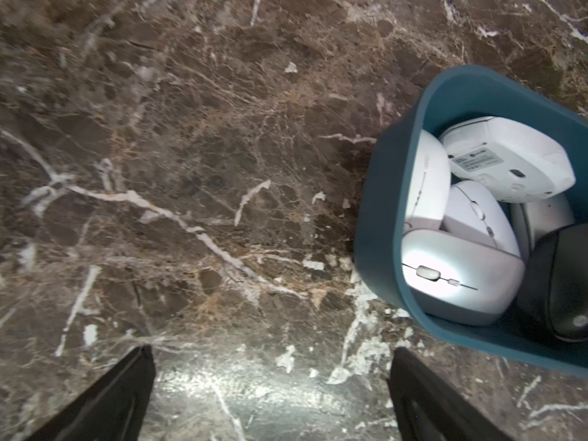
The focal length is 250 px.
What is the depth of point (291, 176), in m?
0.196
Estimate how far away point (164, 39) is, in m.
0.182
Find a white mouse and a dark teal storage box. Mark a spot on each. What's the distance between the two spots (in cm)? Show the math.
White mouse: at (474, 219), depth ≈ 20.1 cm
Dark teal storage box: at (467, 92), depth ≈ 17.3 cm
Difference in the image plane ≈ 8.8 cm
Depth difference = 20.1 - 17.3 = 2.8 cm
Distance = √(difference in the image plane² + depth difference²) = √(8.8² + 2.8²) = 9.2 cm
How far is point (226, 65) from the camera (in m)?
0.191
